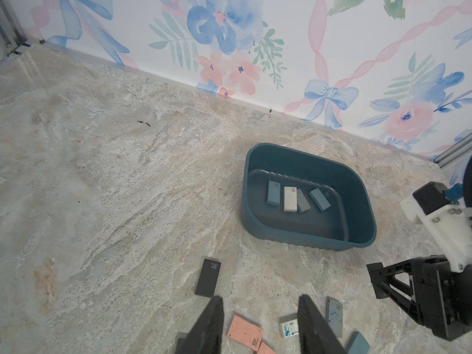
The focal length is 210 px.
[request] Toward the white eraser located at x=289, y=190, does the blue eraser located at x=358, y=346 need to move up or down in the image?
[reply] Up.
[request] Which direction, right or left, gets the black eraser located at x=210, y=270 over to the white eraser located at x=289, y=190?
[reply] Right.
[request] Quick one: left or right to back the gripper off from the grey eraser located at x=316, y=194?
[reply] Left.
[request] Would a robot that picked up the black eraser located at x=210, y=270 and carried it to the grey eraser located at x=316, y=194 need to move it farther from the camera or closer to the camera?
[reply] Farther.
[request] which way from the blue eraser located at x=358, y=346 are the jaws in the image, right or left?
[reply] Left.
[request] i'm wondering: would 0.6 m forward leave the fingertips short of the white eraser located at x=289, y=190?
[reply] No.
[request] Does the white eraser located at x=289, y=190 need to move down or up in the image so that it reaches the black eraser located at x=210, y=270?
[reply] Down.
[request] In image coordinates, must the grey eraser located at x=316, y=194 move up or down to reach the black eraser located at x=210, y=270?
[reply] Down.
